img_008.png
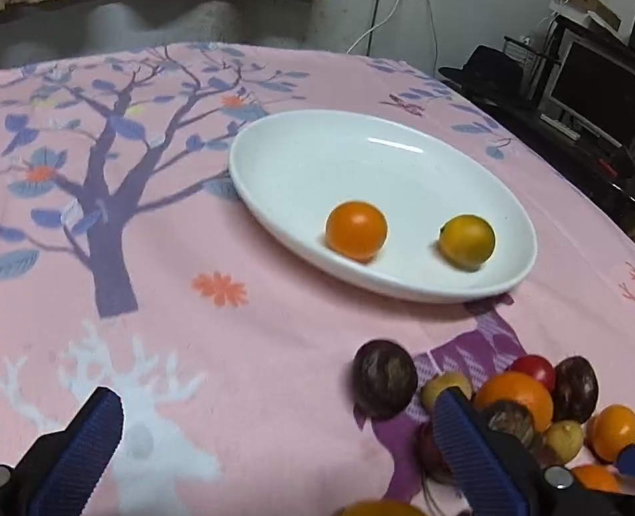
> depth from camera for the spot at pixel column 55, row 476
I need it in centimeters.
6.2 centimeters.
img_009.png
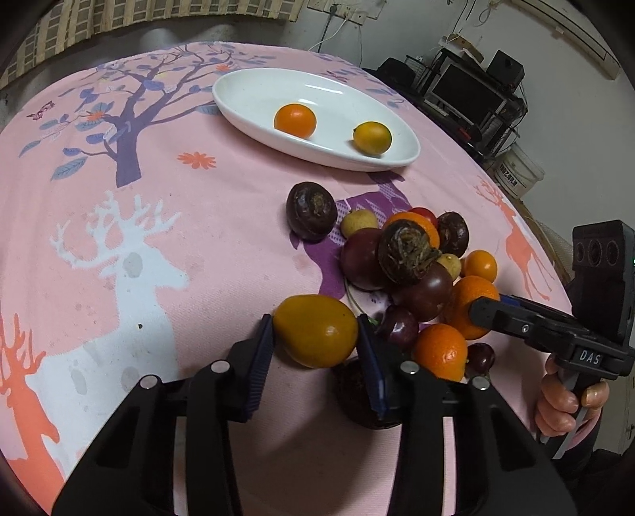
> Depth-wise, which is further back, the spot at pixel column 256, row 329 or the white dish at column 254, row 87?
The white dish at column 254, row 87.
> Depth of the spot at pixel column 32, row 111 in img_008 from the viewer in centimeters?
35.0 centimeters.
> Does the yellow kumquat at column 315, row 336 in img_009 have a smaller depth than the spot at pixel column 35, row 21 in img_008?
Yes.
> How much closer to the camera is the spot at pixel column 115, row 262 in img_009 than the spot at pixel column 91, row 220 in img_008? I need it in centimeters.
14.0 centimeters.
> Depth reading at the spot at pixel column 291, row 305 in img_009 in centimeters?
11.1 centimeters.
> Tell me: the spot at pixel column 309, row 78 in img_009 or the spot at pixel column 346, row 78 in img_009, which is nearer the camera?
The spot at pixel column 309, row 78 in img_009.
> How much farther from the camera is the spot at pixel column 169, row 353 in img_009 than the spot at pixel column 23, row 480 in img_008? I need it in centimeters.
4.3 centimeters.
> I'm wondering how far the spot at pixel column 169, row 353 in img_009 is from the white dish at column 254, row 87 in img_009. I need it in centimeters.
32.2 centimeters.
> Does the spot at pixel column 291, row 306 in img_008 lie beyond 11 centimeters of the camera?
Yes.
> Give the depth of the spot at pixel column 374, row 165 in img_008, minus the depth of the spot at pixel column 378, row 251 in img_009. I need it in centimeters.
26.4 centimeters.
